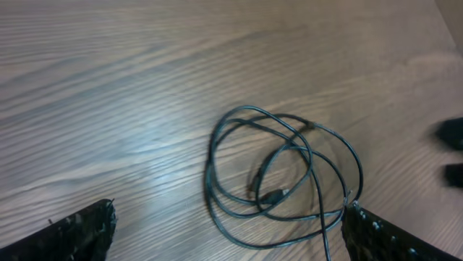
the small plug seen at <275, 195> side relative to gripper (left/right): Right
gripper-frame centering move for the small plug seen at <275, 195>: 59 millimeters to the right, 144 millimeters down
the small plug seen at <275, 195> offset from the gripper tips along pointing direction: 174 millimeters
